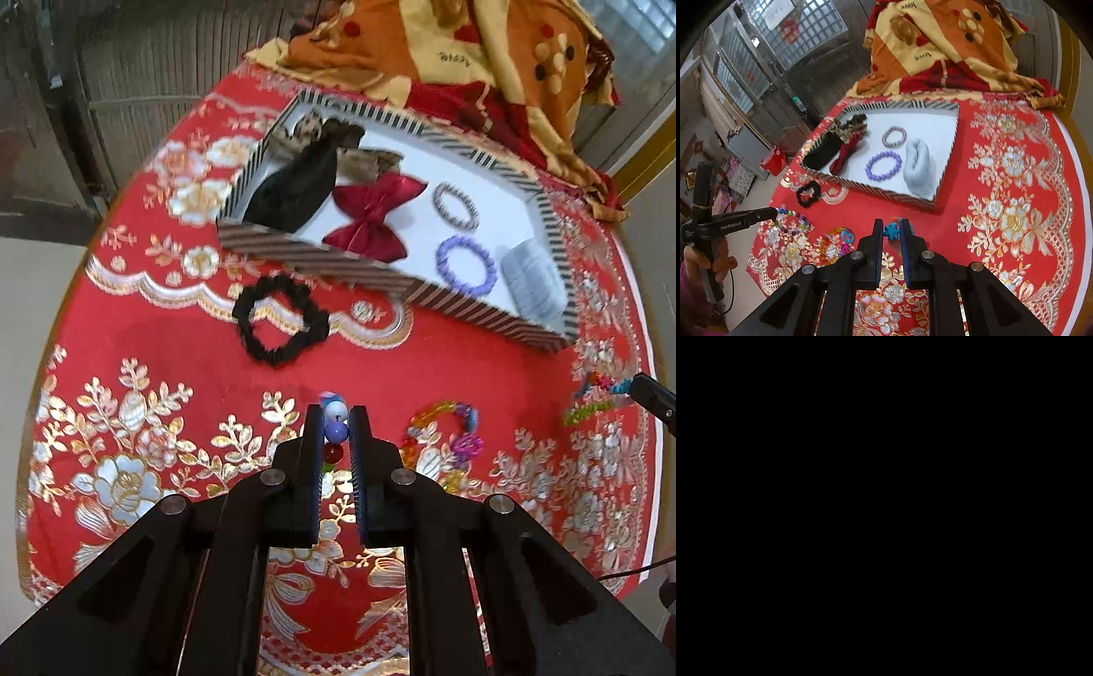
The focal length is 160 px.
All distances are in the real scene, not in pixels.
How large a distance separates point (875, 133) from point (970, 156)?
8.57 inches

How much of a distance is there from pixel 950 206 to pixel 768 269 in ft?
1.373

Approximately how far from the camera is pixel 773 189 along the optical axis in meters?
1.896

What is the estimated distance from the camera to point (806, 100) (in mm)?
1016

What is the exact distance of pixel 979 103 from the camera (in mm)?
315

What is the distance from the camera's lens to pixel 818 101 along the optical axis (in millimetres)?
1005

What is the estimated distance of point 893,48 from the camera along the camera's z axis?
40.7 cm

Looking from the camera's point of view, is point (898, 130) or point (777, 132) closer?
point (898, 130)

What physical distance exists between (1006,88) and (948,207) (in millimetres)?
383

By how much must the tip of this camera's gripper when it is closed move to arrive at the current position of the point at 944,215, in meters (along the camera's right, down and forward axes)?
(0.079, 0.010, 0.085)

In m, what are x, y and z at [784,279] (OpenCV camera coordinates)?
(-0.217, 0.201, 0.234)

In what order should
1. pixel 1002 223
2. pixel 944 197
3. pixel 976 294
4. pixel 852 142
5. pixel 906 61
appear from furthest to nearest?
pixel 906 61
pixel 852 142
pixel 944 197
pixel 1002 223
pixel 976 294

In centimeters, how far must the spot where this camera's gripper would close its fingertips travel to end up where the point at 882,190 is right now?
10.5

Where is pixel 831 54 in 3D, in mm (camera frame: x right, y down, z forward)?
(-312, -705, 624)

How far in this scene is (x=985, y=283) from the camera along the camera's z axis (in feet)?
0.171

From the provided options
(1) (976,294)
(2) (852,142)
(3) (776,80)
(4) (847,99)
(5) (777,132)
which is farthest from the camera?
(5) (777,132)

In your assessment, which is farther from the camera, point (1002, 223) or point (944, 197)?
point (944, 197)

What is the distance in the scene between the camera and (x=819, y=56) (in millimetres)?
635

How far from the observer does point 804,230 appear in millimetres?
281

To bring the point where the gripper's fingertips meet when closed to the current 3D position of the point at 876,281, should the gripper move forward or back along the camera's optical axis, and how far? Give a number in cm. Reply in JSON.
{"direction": "back", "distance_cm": 6.4}

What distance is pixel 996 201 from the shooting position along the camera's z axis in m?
0.193

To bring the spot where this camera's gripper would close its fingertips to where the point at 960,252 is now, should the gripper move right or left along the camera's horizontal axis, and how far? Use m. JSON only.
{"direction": "right", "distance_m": 0.093}

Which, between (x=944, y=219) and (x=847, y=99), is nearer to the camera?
(x=944, y=219)

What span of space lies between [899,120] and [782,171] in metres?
2.352

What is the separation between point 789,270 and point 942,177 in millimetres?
335

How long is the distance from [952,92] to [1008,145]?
23.0 centimetres

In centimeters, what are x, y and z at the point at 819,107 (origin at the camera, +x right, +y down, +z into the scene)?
(-53.7, -58.3, 106.5)
